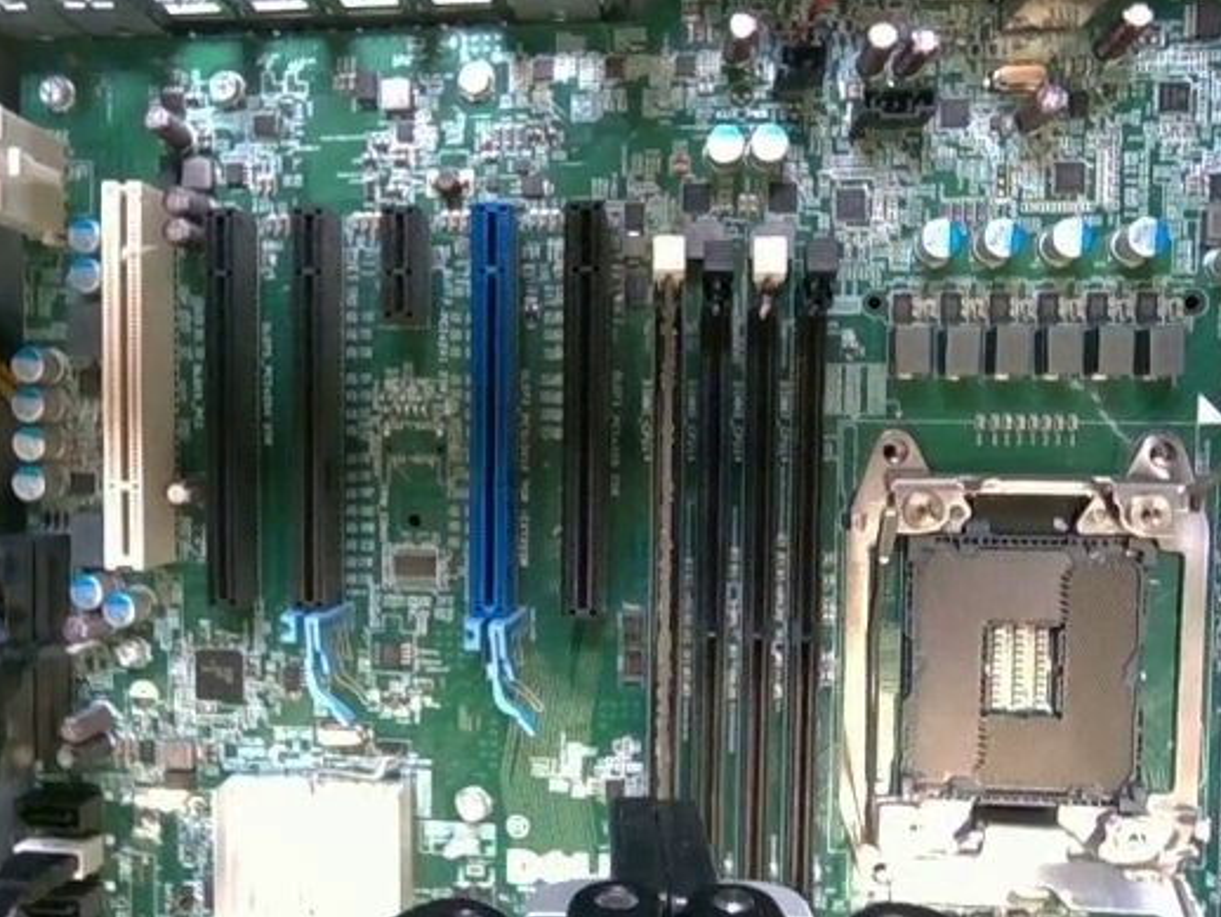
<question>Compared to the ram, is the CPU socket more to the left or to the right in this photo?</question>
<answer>Right.</answer>
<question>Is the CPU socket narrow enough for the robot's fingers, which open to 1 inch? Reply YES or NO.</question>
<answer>NO.</answer>
